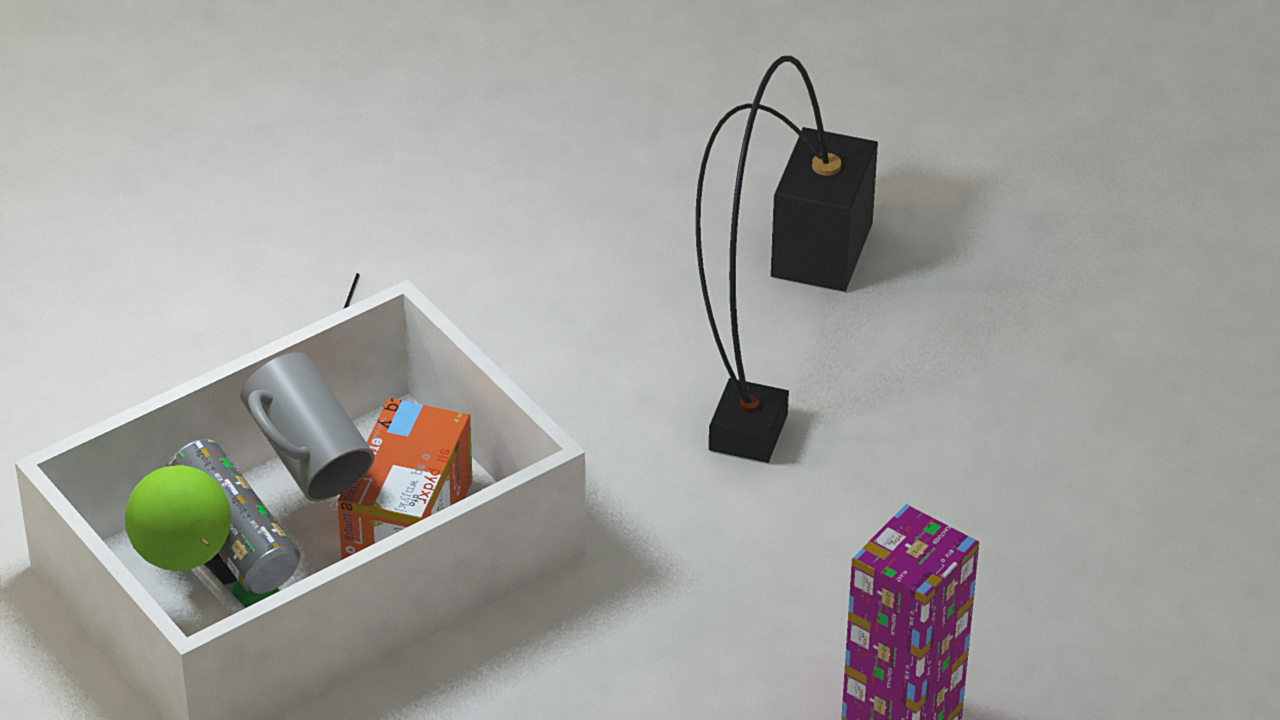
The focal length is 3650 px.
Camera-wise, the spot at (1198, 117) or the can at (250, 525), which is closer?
the can at (250, 525)
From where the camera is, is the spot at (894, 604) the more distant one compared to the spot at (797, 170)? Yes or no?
no
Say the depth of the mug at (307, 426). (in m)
2.93 m
